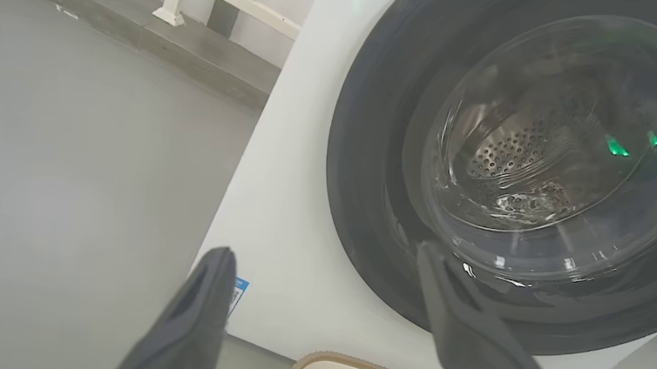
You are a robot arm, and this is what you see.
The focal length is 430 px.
Work out how far the spot at (25,29) is from the camera's viewpoint. Report lengths in mm. Return JSON.
Answer: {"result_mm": 1022}
Work out how far the spot at (478,160) is from the camera's viewpoint. Report lengths in mm. Return JSON.
Answer: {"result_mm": 480}
Work out how far the spot at (453,44) is from the camera's viewpoint. Report lengths in mm. Return JSON.
Answer: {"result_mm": 377}
Work out how far the spot at (485,63) is from the camera's viewpoint. Report lengths in mm. Return JSON.
Answer: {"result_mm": 409}
Work out how far the spot at (327,22) is from the camera's viewpoint. Report lengths in mm. Return JSON.
Answer: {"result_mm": 386}
